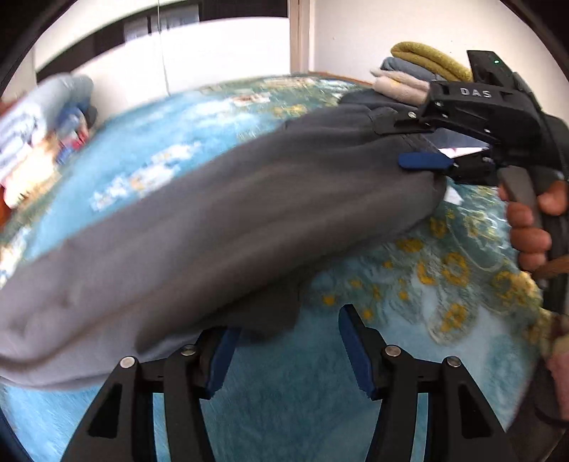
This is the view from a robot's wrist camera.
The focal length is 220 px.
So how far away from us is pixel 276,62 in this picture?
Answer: 128.1 centimetres
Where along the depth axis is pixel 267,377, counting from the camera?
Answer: 12.9 centimetres
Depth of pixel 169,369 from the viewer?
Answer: 6.2 centimetres
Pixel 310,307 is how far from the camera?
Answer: 15.7 centimetres
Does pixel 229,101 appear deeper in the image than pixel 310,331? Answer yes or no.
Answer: yes
